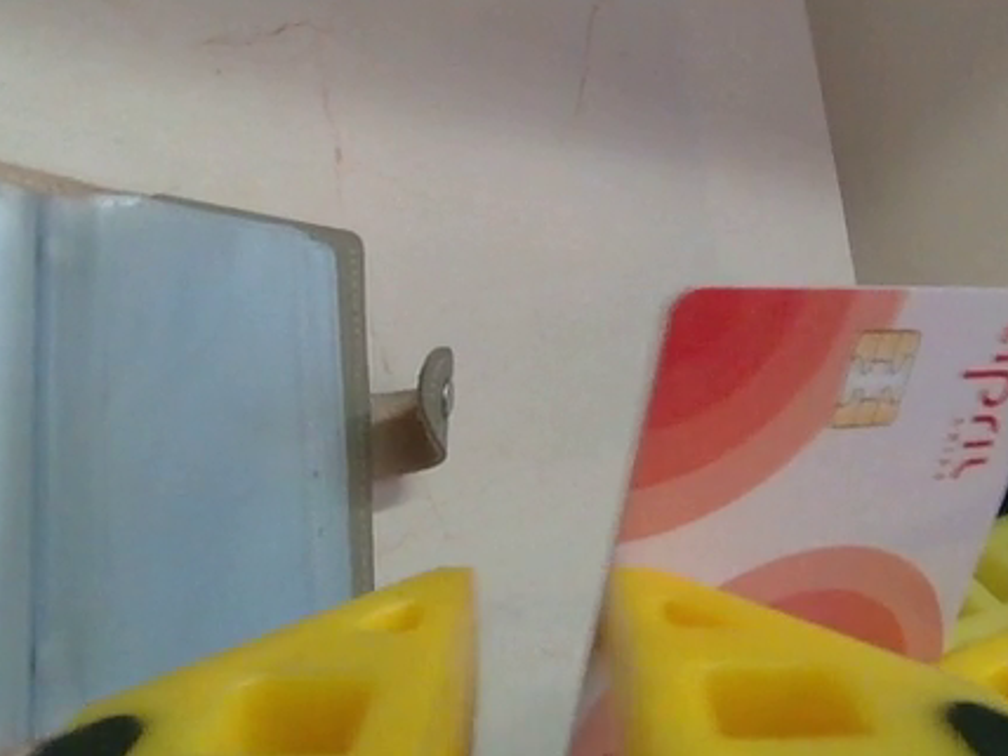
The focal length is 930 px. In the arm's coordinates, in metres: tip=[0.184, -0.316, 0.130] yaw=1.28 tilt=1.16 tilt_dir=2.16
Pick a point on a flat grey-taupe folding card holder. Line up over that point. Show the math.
Flat grey-taupe folding card holder: at (55, 483)
Spot straight below the gripper: (7, 608)
Gap right in the picture ~ 0.004 m
Gap up in the picture ~ 0.020 m
Picture right, in the arm's axes = (cos(yaw), sin(yaw)) = (cos(1.28), sin(1.28)) = (0.287, 0.958)
Picture up, in the arm's axes = (-sin(yaw), cos(yaw)) = (-0.958, 0.287)
Move = gap right * picture right + gap up * picture up = 0.004 * (0.287, 0.958) + 0.020 * (-0.958, 0.287) = (-0.018, 0.010) m
Target = tip + move = (0.184, -0.316) + (-0.018, 0.010) = (0.166, -0.306) m
Distance to move = sqrt((-0.018)**2 + 0.010**2) = 0.021 m
Lined up before the move (within 0.02 m)? 0.021 >= 0.02, so no
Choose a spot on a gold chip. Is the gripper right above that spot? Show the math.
Gold chip: at (882, 378)
Spot straight below the gripper: (7, 608)
Gap right in the picture ~ 0.016 m
Gap up in the picture ~ 0.023 m
Picture right, in the arm's axes = (cos(yaw), sin(yaw)) = (cos(1.28), sin(1.28)) = (0.287, 0.958)
Picture up, in the arm's axes = (-sin(yaw), cos(yaw)) = (-0.958, 0.287)
Move = gap right * picture right + gap up * picture up = 0.016 * (0.287, 0.958) + 0.023 * (-0.958, 0.287) = (-0.017, 0.022) m
Target = tip + move = (0.184, -0.316) + (-0.017, 0.022) = (0.167, -0.294) m
Distance to move = sqrt((-0.017)**2 + 0.022**2) = 0.028 m
Lined up (within 0.02 m)? 0.028 >= 0.02, so no
